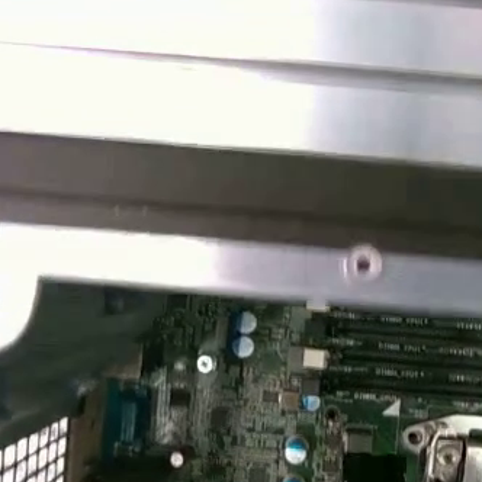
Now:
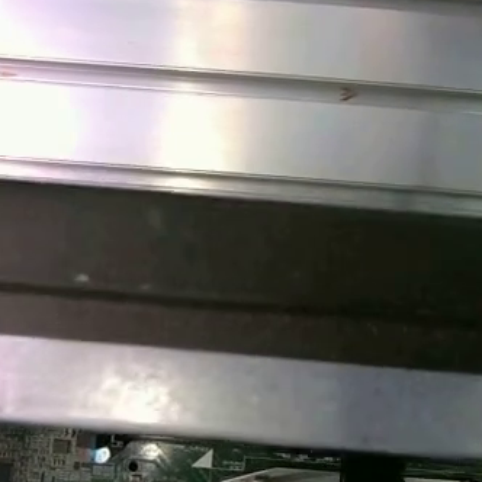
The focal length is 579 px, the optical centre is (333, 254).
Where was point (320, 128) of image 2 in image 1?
[471, 120]
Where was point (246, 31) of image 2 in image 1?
[403, 31]
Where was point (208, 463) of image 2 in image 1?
[396, 411]
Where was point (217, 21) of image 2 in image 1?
[380, 23]
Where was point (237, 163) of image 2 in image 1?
[398, 151]
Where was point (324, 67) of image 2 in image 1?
[475, 66]
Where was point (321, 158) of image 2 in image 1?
[472, 147]
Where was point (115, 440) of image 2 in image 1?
[319, 391]
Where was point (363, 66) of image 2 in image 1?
out of view
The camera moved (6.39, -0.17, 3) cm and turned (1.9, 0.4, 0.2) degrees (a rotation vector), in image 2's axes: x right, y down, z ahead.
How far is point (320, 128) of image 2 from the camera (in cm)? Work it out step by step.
Match in image 1: (471, 120)
Lens distortion: small
With the camera's turn undone = (471, 120) rotated by (-1.9, -0.4, -0.2) degrees = (465, 140)
Disparity in x = 465 - 320 = 145 px
Pixels from centre = 465 - 333 = 132 px
Depth = (focal length * move right - pixels from centre * move ahead) / disparity = (579 * 6.39 - 132 * 3) / 145 = (3699.81 - 396) / 145 = 3303.81 / 145 = 22.8 cm
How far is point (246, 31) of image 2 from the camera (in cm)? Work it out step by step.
Match in image 1: (403, 31)
Lens distortion: small
With the camera's turn undone = (403, 31) rotated by (-1.9, -0.4, -0.2) degrees = (397, 53)
Disparity in x = 397 - 246 = 151 px
Pixels from centre = 397 - 333 = 64 px
Depth = (focal length * move right - pixels from centre * move ahead) / disparity = (579 * 6.39 - 64 * 3) / 151 = (3699.81 - 192) / 151 = 3507.81 / 151 = 23.2 cm
